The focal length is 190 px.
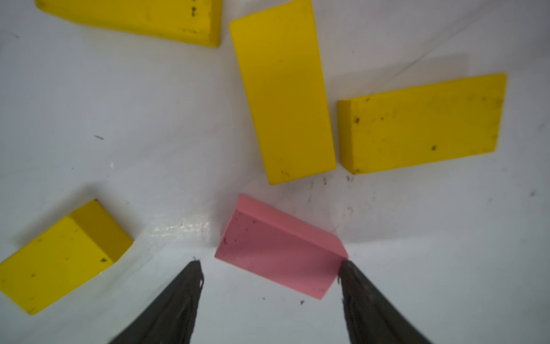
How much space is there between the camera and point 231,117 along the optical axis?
91 millimetres

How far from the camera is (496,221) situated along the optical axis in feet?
0.354

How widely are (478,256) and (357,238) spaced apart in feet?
0.243

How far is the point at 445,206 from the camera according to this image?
0.105 m

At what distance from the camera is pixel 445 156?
0.082m

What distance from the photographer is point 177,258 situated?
0.366ft

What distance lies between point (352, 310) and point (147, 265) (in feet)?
0.366

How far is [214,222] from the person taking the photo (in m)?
0.106

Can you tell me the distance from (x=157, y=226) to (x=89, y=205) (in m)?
0.033

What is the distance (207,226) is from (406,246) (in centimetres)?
11.5

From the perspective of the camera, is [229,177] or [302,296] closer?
[229,177]

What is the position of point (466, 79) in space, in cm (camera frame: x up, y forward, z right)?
(3.1, 7.5, 7.8)

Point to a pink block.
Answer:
(280, 247)

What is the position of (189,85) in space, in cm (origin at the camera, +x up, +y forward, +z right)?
(3.4, 8.7, -3.5)

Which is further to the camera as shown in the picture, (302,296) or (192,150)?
(302,296)

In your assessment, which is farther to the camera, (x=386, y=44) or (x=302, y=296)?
(x=302, y=296)

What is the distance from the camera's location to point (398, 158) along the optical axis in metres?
0.082

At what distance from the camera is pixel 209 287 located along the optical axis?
118mm
